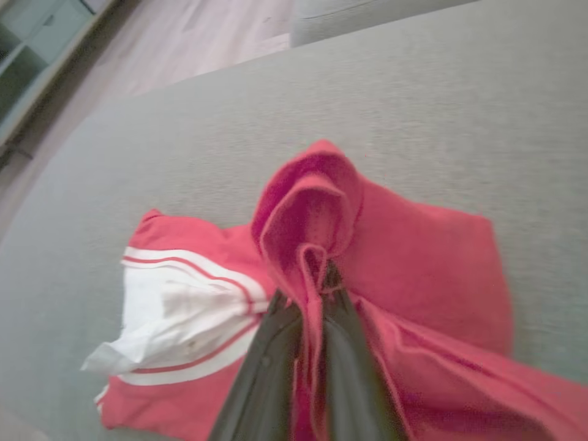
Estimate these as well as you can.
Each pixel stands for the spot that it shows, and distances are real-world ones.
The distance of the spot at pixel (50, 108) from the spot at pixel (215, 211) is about 237.7cm.
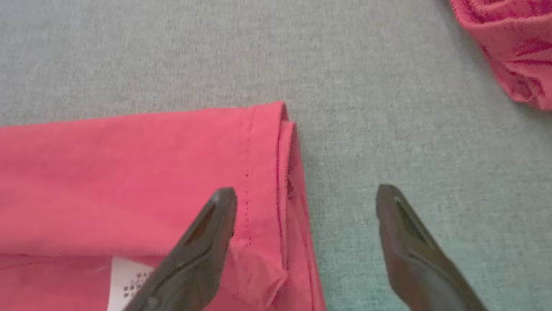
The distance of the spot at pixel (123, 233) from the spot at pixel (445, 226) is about 13.2cm.
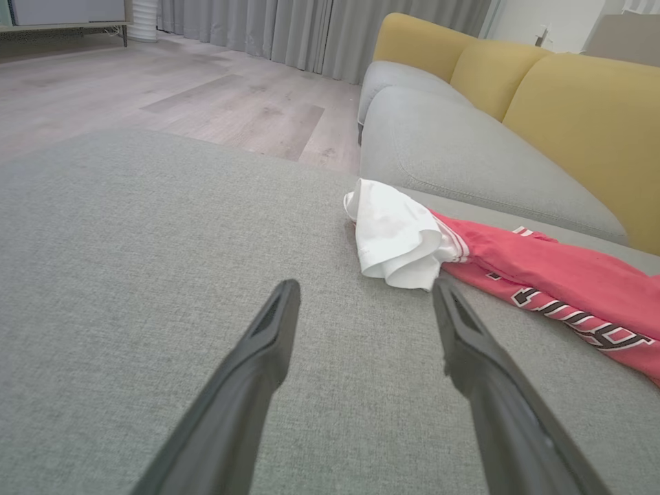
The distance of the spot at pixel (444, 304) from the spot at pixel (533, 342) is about 19.6cm.
